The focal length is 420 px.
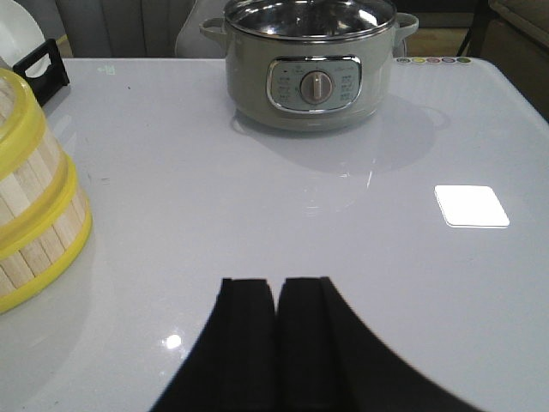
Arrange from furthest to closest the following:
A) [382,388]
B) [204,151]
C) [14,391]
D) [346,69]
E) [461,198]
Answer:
[204,151] > [346,69] > [461,198] > [14,391] > [382,388]

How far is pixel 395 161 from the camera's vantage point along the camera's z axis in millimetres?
554

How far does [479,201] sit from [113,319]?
40.9 centimetres

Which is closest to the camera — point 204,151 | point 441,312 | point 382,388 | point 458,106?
point 382,388

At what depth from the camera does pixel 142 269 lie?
0.417 meters

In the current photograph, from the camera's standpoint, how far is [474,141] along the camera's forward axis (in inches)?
23.25

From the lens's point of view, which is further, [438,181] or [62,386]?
[438,181]

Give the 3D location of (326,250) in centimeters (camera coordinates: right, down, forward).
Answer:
(5.5, 5.5, 42.7)

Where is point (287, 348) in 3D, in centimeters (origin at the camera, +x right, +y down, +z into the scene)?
(0.3, 3.2, 9.0)

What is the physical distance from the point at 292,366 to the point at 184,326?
0.303m

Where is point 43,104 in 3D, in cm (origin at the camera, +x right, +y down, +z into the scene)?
(-36.7, -14.8, 68.6)

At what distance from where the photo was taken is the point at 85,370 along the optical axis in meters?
0.337

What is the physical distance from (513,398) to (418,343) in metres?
0.074

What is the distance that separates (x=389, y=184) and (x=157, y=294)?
296 millimetres

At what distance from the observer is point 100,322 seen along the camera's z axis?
37.1 cm

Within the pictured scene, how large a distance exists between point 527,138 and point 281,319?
0.618 metres

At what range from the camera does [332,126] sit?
583 mm

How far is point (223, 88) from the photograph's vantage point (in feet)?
2.395

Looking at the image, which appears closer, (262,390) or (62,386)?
(262,390)

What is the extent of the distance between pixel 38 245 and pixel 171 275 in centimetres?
12.0

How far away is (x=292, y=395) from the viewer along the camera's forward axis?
7.8cm

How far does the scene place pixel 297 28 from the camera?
2.112 ft

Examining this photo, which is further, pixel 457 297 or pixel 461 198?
pixel 461 198
